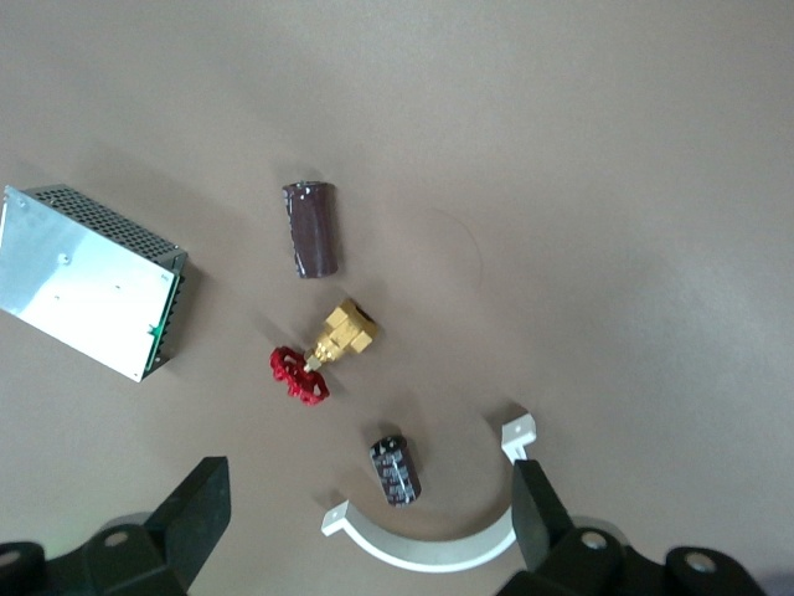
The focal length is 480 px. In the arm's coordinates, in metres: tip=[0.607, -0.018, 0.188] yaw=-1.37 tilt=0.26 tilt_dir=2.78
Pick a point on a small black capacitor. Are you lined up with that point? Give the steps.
Small black capacitor: pixel (396, 469)
Spot straight below the gripper: (424, 307)
Error right in the image: about -0.020 m
Error up in the image: about -0.123 m
Image right, in the arm's axes = (cos(yaw), sin(yaw)) = (cos(-1.37), sin(-1.37)) = (0.199, -0.980)
Image up, in the arm's axes = (-sin(yaw), cos(yaw)) = (0.980, 0.199)
Move = error right * image right + error up * image up = -0.020 * (0.199, -0.980) + (-0.123) * (0.980, 0.199) = (-0.125, -0.005) m
Target = tip + move = (0.607, -0.018) + (-0.125, -0.005) = (0.482, -0.023) m
Length of the move = sqrt((-0.125)^2 + (-0.005)^2) = 0.125 m
Lined up (within 0.02 m)? 0.125 >= 0.02, so no
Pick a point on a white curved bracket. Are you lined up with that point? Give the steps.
White curved bracket: pixel (428, 546)
Spot straight below the gripper: (424, 307)
Error right in the image: about 0.002 m
Error up in the image: about -0.219 m
Image right, in the arm's axes = (cos(yaw), sin(yaw)) = (cos(-1.37), sin(-1.37)) = (0.199, -0.980)
Image up, in the arm's axes = (-sin(yaw), cos(yaw)) = (0.980, 0.199)
Move = error right * image right + error up * image up = 0.002 * (0.199, -0.980) + (-0.219) * (0.980, 0.199) = (-0.214, -0.046) m
Target = tip + move = (0.607, -0.018) + (-0.214, -0.046) = (0.393, -0.064) m
Length of the move = sqrt((-0.214)^2 + (-0.046)^2) = 0.219 m
Lined up (within 0.02 m)? 0.219 >= 0.02, so no
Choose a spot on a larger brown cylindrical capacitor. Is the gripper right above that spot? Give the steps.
Larger brown cylindrical capacitor: pixel (313, 227)
Spot straight below the gripper: (424, 307)
Error right in the image: about -0.069 m
Error up in the image: about 0.062 m
Image right, in the arm's axes = (cos(yaw), sin(yaw)) = (cos(-1.37), sin(-1.37)) = (0.199, -0.980)
Image up, in the arm's axes = (-sin(yaw), cos(yaw)) = (0.980, 0.199)
Move = error right * image right + error up * image up = -0.069 * (0.199, -0.980) + 0.062 * (0.980, 0.199) = (0.047, 0.080) m
Target = tip + move = (0.607, -0.018) + (0.047, 0.080) = (0.654, 0.062) m
Length of the move = sqrt(0.047^2 + 0.080^2) = 0.093 m
Lined up (within 0.02 m)? 0.093 >= 0.02, so no
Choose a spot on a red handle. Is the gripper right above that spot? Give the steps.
Red handle: pixel (298, 375)
Spot straight below the gripper: (424, 307)
Error right in the image: about -0.086 m
Error up in the image: about -0.042 m
Image right, in the arm's axes = (cos(yaw), sin(yaw)) = (cos(-1.37), sin(-1.37)) = (0.199, -0.980)
Image up, in the arm's axes = (-sin(yaw), cos(yaw)) = (0.980, 0.199)
Move = error right * image right + error up * image up = -0.086 * (0.199, -0.980) + (-0.042) * (0.980, 0.199) = (-0.058, 0.076) m
Target = tip + move = (0.607, -0.018) + (-0.058, 0.076) = (0.549, 0.058) m
Length of the move = sqrt((-0.058)^2 + 0.076^2) = 0.096 m
Lined up (within 0.02 m)? 0.096 >= 0.02, so no
